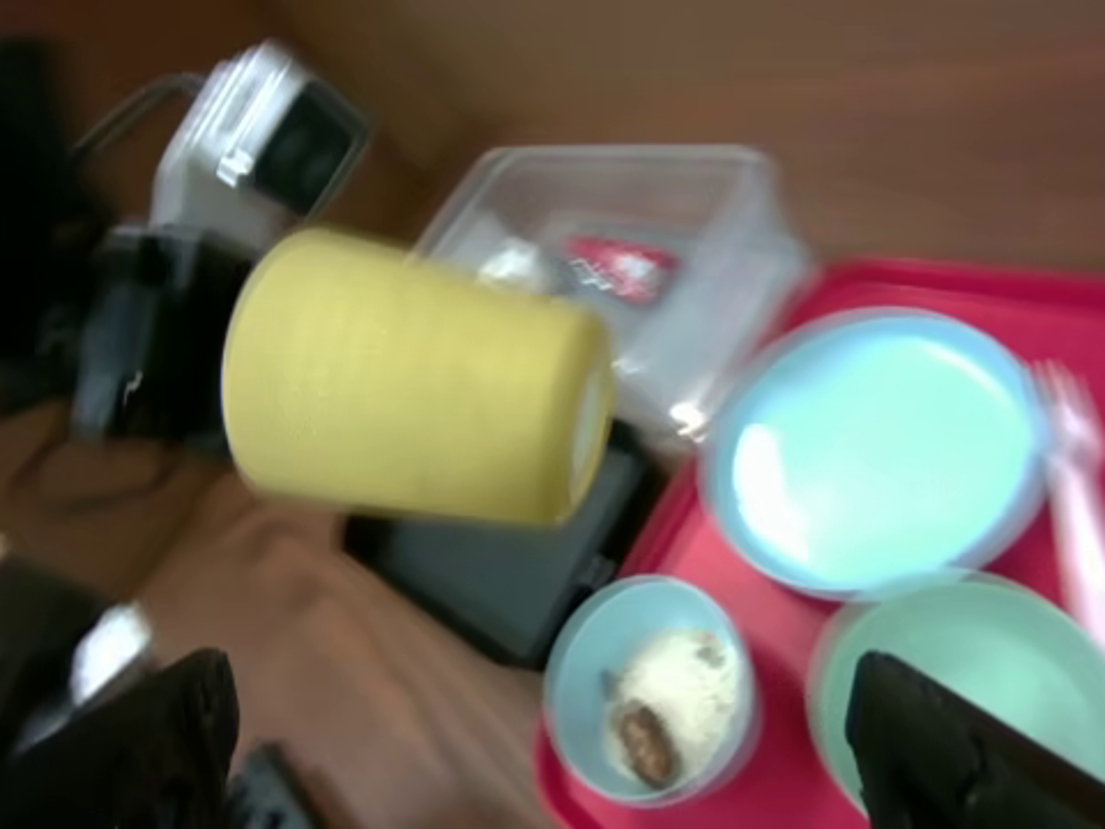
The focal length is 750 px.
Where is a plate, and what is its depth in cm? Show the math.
Location: (880, 429)
Edges: (704, 490), (1042, 409)
Span in pixels = sqrt((1042 - 704)^2 + (490 - 409)^2) = 348 px
Real span ≈ 18.7 cm
Depth = focal length * real span / span in pixels = 750 * 18.7 / 348 = 40.3 cm
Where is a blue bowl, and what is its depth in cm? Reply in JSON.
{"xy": [645, 606], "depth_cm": 45.4}
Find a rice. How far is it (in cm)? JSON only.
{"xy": [680, 675], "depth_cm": 43.7}
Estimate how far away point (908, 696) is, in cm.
8.1
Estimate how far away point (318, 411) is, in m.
0.17
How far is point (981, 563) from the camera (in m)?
0.37
